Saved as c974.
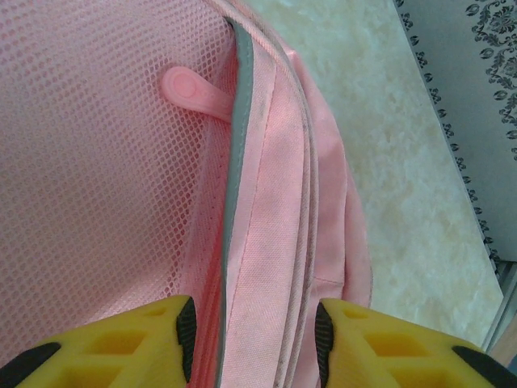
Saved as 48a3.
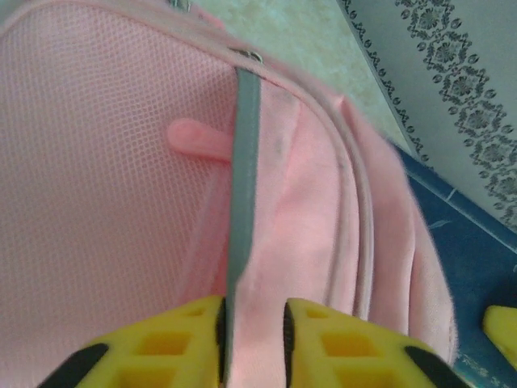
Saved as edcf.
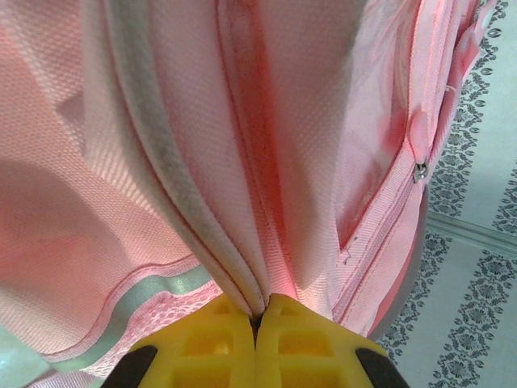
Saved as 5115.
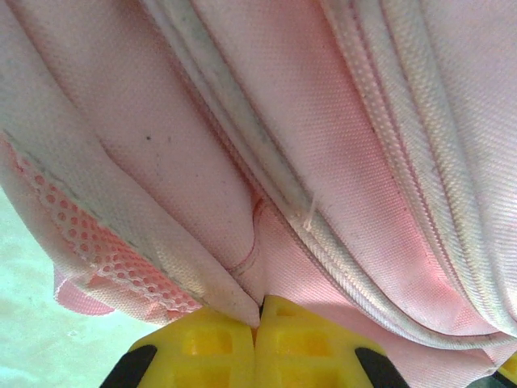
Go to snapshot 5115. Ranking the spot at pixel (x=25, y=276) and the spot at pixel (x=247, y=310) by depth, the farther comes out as the spot at pixel (x=25, y=276).
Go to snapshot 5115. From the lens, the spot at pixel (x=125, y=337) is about 7 in away.
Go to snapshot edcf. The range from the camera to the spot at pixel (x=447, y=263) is 29 in.
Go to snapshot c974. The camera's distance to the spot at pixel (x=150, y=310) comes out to 3 in.
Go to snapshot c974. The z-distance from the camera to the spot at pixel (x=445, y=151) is 17 in.
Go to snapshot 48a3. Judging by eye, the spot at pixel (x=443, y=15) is 19 in from the camera.
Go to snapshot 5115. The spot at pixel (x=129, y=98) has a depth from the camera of 3 in.
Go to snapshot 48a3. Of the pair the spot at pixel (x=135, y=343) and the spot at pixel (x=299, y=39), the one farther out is the spot at pixel (x=299, y=39).
